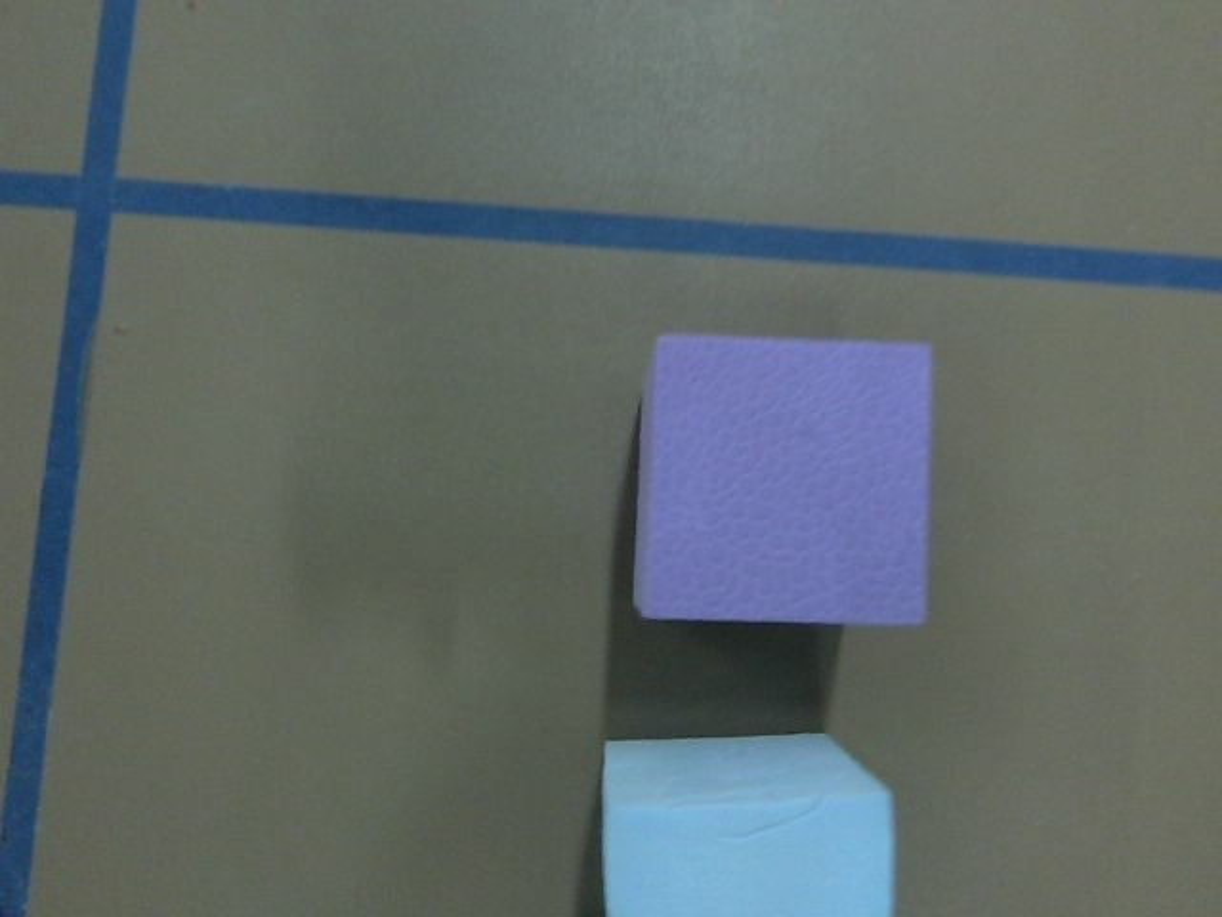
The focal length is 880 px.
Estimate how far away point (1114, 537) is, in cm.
25.3
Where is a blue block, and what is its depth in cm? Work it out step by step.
Position in the image: (770, 826)
Opposite edges: (604, 826), (890, 826)
Span in pixels = 890 - 604 = 286 px
Actual span ~ 6.0 cm
Distance = focal length * actual span / span in pixels = 880 * 6.0 / 286 = 18.5 cm
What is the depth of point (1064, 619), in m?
0.250
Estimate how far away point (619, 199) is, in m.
0.256
